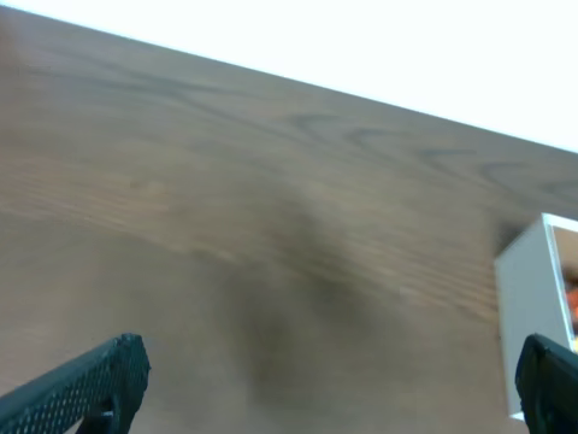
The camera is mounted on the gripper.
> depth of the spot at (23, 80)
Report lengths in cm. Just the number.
56.1
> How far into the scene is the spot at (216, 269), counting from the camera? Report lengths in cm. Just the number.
42.5
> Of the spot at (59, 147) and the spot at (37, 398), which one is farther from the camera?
spot at (59, 147)
